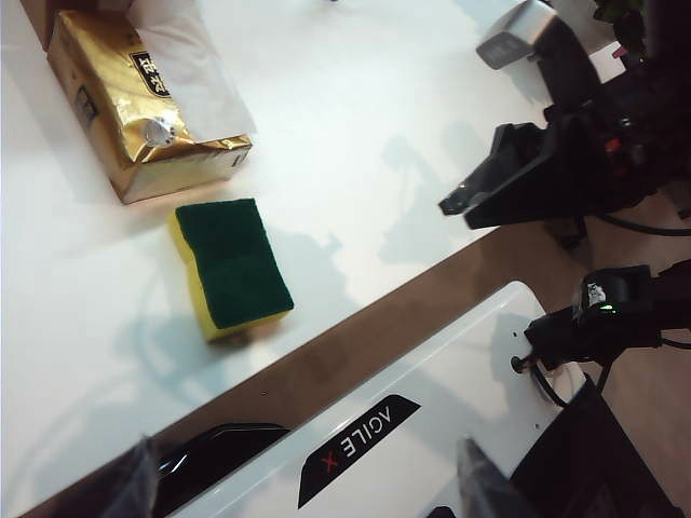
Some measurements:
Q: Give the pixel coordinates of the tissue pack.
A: (135, 103)
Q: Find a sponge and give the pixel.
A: (232, 267)
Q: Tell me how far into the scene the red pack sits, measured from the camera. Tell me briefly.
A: No red pack in view, so I can't say.
